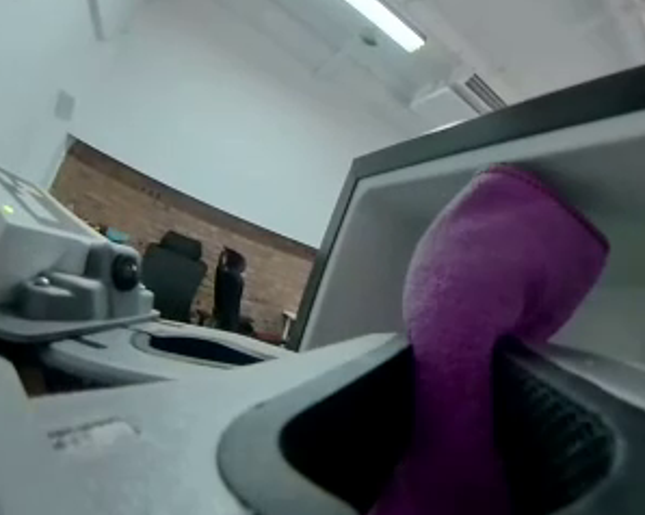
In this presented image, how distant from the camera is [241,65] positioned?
10.080ft

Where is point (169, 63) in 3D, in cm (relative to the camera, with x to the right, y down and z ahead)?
(-156.0, -166.5, 284.5)

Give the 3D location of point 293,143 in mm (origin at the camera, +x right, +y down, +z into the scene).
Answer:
(-337, -1118, 3307)

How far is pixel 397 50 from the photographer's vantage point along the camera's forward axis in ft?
8.697

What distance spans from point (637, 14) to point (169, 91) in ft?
13.437

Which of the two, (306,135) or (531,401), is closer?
(531,401)

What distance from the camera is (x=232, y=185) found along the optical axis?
3155 millimetres

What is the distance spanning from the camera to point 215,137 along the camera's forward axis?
10.026 ft

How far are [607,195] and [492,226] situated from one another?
0.195 ft

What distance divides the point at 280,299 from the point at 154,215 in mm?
1386

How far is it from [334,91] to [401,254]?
3.677 meters

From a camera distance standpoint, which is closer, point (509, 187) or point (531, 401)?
point (531, 401)

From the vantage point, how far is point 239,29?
9.938ft

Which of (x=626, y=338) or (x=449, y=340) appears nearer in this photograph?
(x=449, y=340)

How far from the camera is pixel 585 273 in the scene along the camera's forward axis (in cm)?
9.6

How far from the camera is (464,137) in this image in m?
0.141

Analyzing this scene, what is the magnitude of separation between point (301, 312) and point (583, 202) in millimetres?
182

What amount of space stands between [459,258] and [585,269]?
0.167 feet

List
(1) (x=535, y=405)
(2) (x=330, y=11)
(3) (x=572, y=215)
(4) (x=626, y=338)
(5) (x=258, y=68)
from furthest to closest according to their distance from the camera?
(5) (x=258, y=68) > (2) (x=330, y=11) > (4) (x=626, y=338) > (3) (x=572, y=215) > (1) (x=535, y=405)

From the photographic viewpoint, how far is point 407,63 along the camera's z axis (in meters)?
2.761

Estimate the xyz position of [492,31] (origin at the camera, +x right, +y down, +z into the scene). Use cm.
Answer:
(136.7, -197.1, 212.3)

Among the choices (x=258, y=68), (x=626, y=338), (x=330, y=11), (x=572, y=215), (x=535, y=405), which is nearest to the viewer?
(x=535, y=405)

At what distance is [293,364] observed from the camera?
8.8 cm
